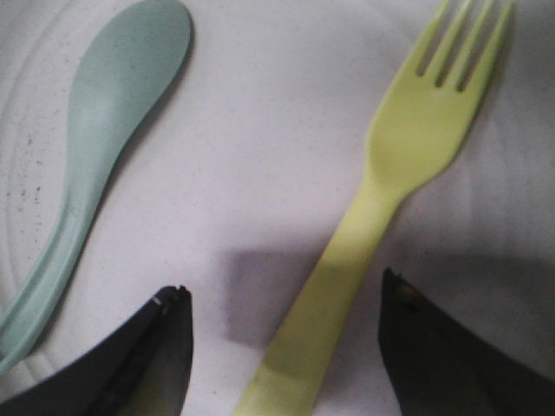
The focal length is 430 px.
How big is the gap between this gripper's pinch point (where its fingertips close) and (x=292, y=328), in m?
0.02

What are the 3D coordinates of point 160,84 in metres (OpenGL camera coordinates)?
(-0.039, 0.039, -0.146)

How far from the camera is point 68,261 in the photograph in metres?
0.16

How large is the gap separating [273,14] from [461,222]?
0.301ft

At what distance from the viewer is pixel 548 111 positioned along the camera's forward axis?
12.1 centimetres

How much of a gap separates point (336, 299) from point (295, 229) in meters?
0.03

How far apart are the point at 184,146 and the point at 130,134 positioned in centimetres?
2.3

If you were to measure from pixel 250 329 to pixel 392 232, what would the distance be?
5.8 centimetres

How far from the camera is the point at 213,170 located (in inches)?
5.97

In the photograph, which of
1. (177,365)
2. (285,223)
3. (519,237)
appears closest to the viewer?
(177,365)

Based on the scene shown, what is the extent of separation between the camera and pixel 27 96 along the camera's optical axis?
0.17m

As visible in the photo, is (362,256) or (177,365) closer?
(177,365)

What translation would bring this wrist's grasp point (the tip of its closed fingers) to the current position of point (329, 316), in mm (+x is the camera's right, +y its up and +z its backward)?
(14, -4, -12)

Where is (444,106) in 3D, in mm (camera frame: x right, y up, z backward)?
(48, 26, -122)

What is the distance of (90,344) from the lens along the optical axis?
16.3cm

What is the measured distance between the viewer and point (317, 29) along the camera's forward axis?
142 mm

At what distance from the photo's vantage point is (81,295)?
0.17 m

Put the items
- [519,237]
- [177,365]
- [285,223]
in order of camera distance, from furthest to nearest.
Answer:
[285,223]
[519,237]
[177,365]

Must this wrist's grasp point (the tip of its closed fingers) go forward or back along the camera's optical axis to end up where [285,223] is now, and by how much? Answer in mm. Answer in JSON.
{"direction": "forward", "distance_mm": 27}

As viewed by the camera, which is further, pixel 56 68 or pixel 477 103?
pixel 56 68

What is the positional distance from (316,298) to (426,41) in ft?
0.27

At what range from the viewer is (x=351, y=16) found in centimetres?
13.9

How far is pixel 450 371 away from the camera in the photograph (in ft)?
0.24

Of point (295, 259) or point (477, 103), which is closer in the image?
point (477, 103)

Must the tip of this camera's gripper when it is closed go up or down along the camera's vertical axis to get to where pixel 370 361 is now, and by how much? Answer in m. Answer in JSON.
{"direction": "down", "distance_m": 0.019}

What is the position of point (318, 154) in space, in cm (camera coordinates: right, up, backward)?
(1.5, 1.4, -14.1)

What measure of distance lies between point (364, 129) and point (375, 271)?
4.5cm
